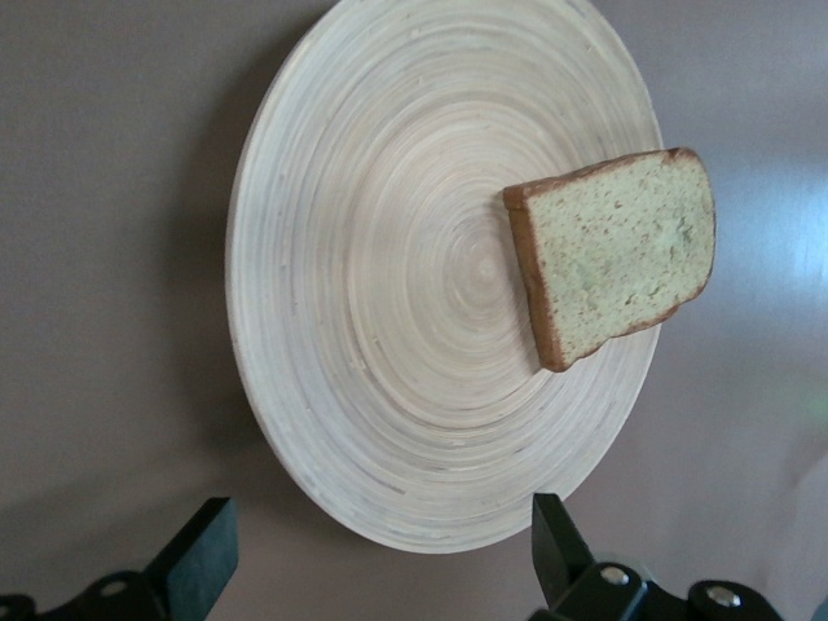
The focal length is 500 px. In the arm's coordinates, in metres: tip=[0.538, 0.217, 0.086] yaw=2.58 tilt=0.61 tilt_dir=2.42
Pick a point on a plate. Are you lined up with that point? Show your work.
Plate: at (404, 400)
Going straight down, the gripper lands at: (317, 446)
Offset right in the image ≈ 0.057 m
Offset up in the image ≈ 0.002 m
Image right, in the arm's axes = (cos(yaw), sin(yaw)) = (cos(2.58), sin(2.58)) = (-0.846, 0.533)
Image up, in the arm's axes = (-sin(yaw), cos(yaw)) = (-0.533, -0.846)
Move = offset right × image right + offset up × image up = 0.057 × (-0.846, 0.533) + 0.002 × (-0.533, -0.846) = (-0.049, 0.029) m
New position = tip + move = (0.538, 0.217) + (-0.049, 0.029) = (0.489, 0.246) m
Distance to move = √((-0.049)² + 0.029²) = 0.057 m
Lined up (within 0.02 m)? 0.057 ≥ 0.02, so no
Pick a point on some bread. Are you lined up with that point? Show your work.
Bread: at (613, 236)
Going straight down, the gripper lands at: (317, 446)
Offset right in the image ≈ 0.196 m
Offset up in the image ≈ 0.082 m
Image right, in the arm's axes = (cos(yaw), sin(yaw)) = (cos(2.58), sin(2.58)) = (-0.846, 0.533)
Image up, in the arm's axes = (-sin(yaw), cos(yaw)) = (-0.533, -0.846)
Move = offset right × image right + offset up × image up = 0.196 × (-0.846, 0.533) + 0.082 × (-0.533, -0.846) = (-0.210, 0.035) m
New position = tip + move = (0.538, 0.217) + (-0.210, 0.035) = (0.328, 0.252) m
Distance to move = √((-0.210)² + 0.035²) = 0.213 m
Lined up (within 0.02 m)? 0.213 ≥ 0.02, so no
